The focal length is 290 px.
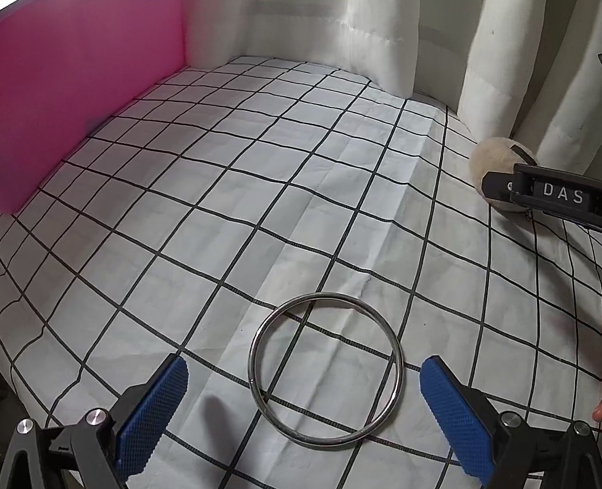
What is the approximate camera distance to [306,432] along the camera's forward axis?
0.351ft

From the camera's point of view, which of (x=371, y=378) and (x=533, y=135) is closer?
(x=371, y=378)

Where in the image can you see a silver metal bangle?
(325, 369)

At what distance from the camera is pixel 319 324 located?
0.449ft

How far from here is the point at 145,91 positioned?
292 mm

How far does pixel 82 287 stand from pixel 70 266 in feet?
0.082

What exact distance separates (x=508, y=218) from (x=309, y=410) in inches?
7.89

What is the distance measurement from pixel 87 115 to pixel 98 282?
20.7 centimetres

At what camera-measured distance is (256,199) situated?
0.182 m

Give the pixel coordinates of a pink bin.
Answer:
(52, 100)

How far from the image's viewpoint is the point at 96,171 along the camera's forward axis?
0.206m

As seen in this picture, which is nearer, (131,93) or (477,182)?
(477,182)

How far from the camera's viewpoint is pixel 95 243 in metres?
0.161

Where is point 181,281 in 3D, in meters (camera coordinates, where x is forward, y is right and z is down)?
(0.147, -0.065, 0.019)

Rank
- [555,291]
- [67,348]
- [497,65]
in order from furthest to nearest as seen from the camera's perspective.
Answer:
1. [497,65]
2. [555,291]
3. [67,348]

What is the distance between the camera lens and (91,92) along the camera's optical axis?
8.42 inches

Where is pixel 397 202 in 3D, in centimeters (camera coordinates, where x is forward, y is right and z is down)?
(18.4, 6.3, -2.9)

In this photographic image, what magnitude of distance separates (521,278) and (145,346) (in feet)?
0.764

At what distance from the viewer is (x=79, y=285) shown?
143 millimetres
